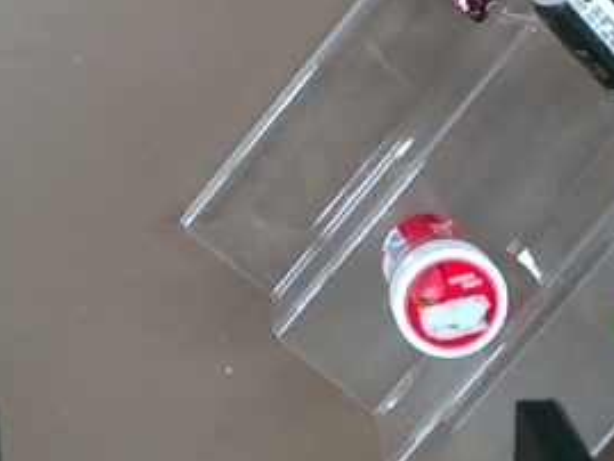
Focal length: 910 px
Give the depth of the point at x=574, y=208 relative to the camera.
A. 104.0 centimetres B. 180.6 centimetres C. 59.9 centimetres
C. 59.9 centimetres

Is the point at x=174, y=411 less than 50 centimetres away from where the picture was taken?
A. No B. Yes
A. No

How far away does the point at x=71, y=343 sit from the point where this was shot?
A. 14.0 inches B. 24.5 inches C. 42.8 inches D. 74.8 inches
B. 24.5 inches

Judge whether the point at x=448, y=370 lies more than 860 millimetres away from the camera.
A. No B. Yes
A. No

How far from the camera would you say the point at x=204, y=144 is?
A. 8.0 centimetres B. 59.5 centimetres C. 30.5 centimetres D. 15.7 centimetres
B. 59.5 centimetres

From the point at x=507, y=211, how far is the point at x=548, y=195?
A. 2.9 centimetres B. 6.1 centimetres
A. 2.9 centimetres

